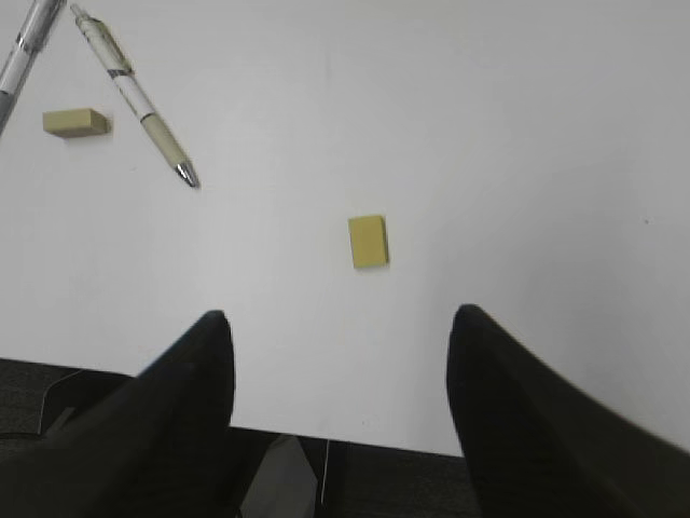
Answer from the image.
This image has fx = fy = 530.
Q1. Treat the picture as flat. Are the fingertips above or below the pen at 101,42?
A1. below

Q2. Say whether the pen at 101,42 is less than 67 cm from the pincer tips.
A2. yes

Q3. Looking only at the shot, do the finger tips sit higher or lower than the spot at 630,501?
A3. higher

